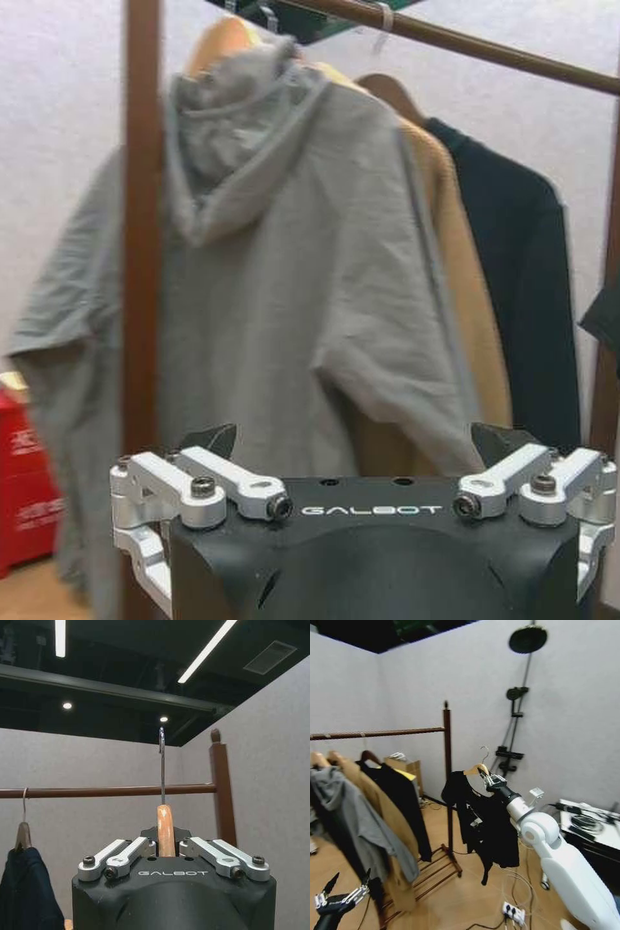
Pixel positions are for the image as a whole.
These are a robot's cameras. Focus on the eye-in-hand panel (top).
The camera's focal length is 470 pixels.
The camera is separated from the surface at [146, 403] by 0.50 m.
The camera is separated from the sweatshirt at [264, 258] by 0.47 m.
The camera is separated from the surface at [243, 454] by 0.47 m.
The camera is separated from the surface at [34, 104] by 1.54 m.
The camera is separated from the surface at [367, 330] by 0.40 m.
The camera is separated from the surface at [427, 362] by 0.38 m.
